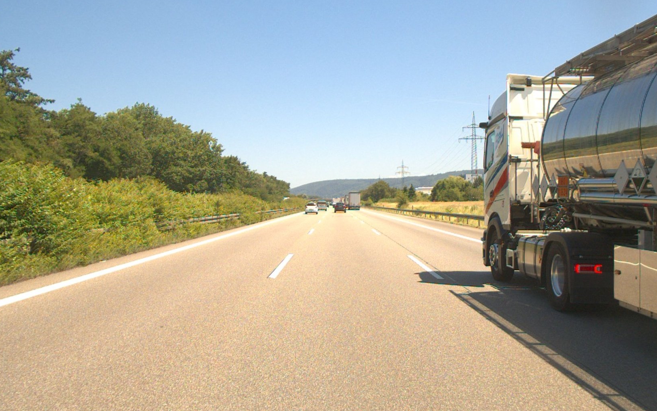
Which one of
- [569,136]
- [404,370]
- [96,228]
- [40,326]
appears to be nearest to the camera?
[404,370]

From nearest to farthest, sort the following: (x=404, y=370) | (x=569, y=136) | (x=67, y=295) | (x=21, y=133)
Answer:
(x=404, y=370)
(x=569, y=136)
(x=67, y=295)
(x=21, y=133)

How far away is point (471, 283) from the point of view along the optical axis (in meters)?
12.6

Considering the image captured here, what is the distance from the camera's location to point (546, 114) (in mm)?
11407

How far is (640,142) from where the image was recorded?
7.30 m

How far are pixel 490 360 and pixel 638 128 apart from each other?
322 centimetres

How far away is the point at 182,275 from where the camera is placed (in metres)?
13.8

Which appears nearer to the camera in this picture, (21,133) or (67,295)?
(67,295)

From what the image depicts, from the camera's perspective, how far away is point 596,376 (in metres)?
5.80

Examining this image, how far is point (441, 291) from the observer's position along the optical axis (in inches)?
449

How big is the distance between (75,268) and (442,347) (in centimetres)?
1039

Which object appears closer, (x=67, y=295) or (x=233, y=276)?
(x=67, y=295)

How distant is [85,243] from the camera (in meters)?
15.4

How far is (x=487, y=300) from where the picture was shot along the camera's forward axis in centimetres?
1051

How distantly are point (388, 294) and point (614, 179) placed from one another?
4.49 meters

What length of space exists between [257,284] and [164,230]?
11.6m

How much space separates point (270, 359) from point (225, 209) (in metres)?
29.8

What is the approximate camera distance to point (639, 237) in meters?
8.10

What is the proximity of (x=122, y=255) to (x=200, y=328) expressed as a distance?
10827mm

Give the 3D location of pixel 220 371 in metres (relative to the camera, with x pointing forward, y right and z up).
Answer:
(6.01, -0.98, -1.45)

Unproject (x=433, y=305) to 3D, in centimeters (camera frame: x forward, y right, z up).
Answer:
(984, 160, -145)

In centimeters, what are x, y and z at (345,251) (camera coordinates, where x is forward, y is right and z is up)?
(2089, 55, -140)

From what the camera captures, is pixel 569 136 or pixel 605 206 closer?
pixel 605 206
